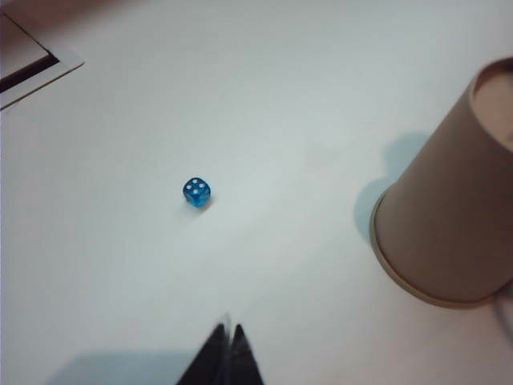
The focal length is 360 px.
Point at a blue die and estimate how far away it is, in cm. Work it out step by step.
Pixel: (196, 190)
Edge pixels: (187, 182), (206, 201)
Span in pixels = √((206 − 187)² + (201 − 182)²) = 27 px
Actual span ≈ 1.5 cm
Distance from the camera = focal length × actual span ÷ span in pixels = 360 × 1.5 ÷ 27 = 20.0 cm
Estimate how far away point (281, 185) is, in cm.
21.5
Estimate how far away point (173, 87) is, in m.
0.260
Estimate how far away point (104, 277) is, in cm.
18.5
